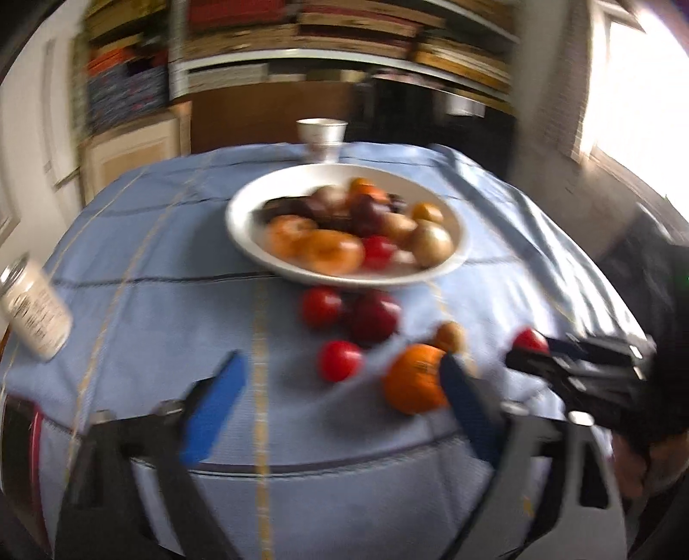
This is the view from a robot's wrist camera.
> Does the camera see the point at <531, 153> at a greater distance than the point at <133, 241>?
1. No
2. Yes
2. Yes
> Say which is nearer to the lens: the point at <442, 479> or the point at <356, 305>.
1. the point at <356, 305>
2. the point at <442, 479>
2. the point at <442, 479>
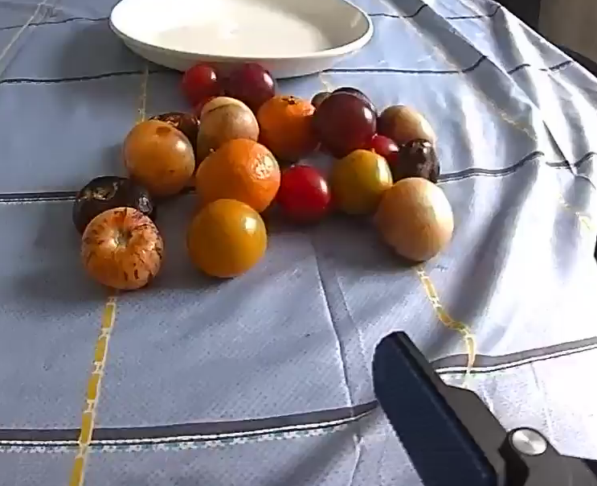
> Does the camera see the point at <148, 162> at a greater distance than the point at <539, 381>?
1. Yes
2. No
1. Yes
> Say which is nearer to the lens: the point at <161, 345> or the point at <389, 67>.
1. the point at <161, 345>
2. the point at <389, 67>
1. the point at <161, 345>
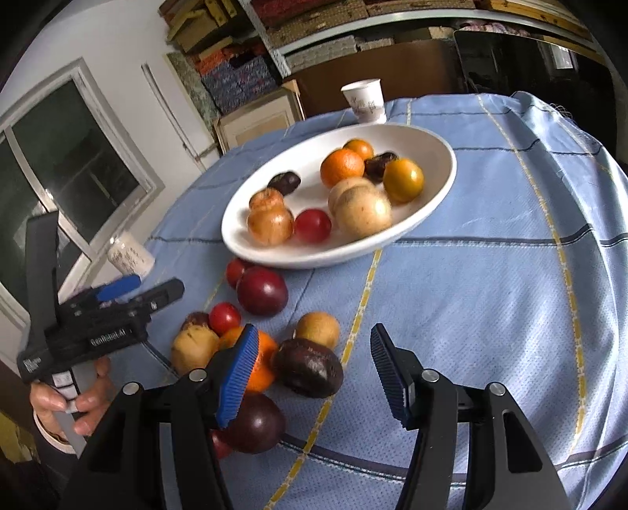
> Does the camera see the point at <450, 124> at a greater distance than the point at <459, 194>?
1. Yes
2. No
1. Yes
> Say which is nearer to the lens: the point at <411, 300> or the point at <354, 286>.
1. the point at <354, 286>
2. the point at <411, 300>
2. the point at <411, 300>
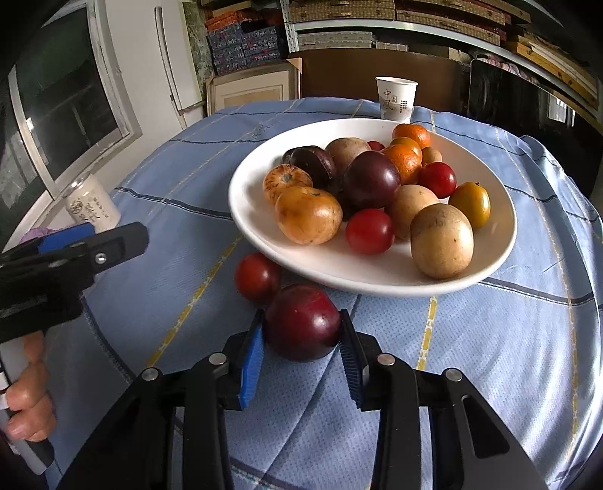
> Does the camera see the point at <192, 91> at a greater distance than the point at <304, 300>?
1. No
2. Yes
2. Yes
> Say which is nearer to the lens: the point at <208, 311> or the point at <187, 111>.
1. the point at <208, 311>
2. the point at <187, 111>
1. the point at <208, 311>
